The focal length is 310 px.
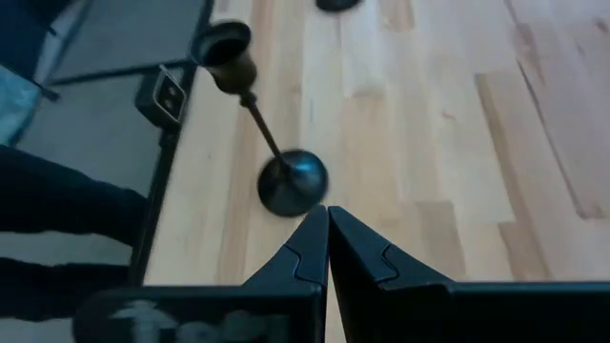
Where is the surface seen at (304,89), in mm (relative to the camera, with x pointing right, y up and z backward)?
(1, 91, -349)

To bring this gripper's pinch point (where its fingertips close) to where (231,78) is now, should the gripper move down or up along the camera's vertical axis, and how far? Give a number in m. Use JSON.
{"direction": "up", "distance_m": 0.065}

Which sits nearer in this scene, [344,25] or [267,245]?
[267,245]

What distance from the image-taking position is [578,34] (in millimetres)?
308

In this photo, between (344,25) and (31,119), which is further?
(31,119)

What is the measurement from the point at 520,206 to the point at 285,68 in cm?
27.6

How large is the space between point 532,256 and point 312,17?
353mm

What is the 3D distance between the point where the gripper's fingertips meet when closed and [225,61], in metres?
0.101

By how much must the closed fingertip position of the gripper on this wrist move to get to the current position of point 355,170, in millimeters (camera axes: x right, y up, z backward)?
(38, 19, -181)

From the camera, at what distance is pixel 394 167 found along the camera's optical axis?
283mm

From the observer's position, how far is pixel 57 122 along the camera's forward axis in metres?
1.676

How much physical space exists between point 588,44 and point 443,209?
0.751 feet

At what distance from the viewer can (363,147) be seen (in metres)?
0.299

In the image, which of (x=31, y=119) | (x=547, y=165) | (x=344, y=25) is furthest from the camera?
(x=31, y=119)

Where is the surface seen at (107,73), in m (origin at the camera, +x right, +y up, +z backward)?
(-1.140, 0.559, -1.785)

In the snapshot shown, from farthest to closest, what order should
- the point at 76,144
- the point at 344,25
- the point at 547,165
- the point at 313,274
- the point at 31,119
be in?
the point at 31,119 → the point at 76,144 → the point at 344,25 → the point at 547,165 → the point at 313,274

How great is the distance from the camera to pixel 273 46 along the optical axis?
393mm

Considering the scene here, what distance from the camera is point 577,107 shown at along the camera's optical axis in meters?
0.274

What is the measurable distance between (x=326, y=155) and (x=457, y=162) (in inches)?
4.66

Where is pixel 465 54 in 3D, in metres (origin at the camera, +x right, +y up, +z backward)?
(0.172, 0.122, -0.325)

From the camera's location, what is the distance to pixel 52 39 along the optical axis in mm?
2063

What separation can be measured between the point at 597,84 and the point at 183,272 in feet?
1.355

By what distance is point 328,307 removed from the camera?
0.241m

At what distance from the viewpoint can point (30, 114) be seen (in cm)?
179.1

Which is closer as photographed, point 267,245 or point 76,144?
point 267,245

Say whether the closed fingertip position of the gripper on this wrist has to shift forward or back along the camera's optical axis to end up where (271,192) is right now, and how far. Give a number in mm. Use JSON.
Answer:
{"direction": "forward", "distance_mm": 174}

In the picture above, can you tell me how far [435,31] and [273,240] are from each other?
0.290 m
